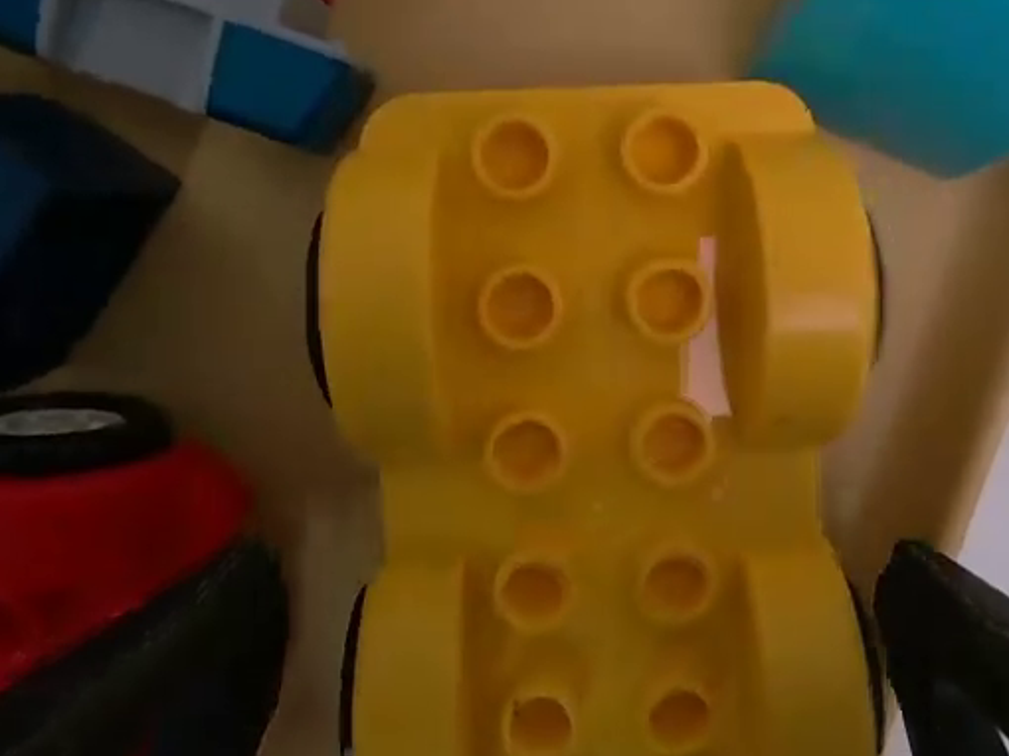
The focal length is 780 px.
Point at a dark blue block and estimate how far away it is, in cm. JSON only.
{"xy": [42, 208], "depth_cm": 7.6}
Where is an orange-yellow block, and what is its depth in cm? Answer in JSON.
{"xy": [608, 594], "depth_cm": 8.2}
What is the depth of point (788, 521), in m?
0.082
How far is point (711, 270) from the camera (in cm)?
7.9
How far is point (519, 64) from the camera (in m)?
0.105
